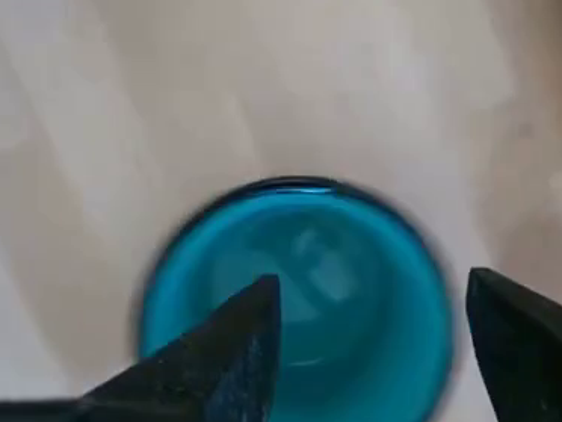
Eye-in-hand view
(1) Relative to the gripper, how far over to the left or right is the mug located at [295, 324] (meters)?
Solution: The lateral move that lines the hand up with the mug located at [295, 324] is 0.025 meters left.
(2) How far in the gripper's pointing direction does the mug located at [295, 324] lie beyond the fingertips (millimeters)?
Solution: Only counting the approach direction, the mug located at [295, 324] is forward of the fingertip plane by 112 millimeters.
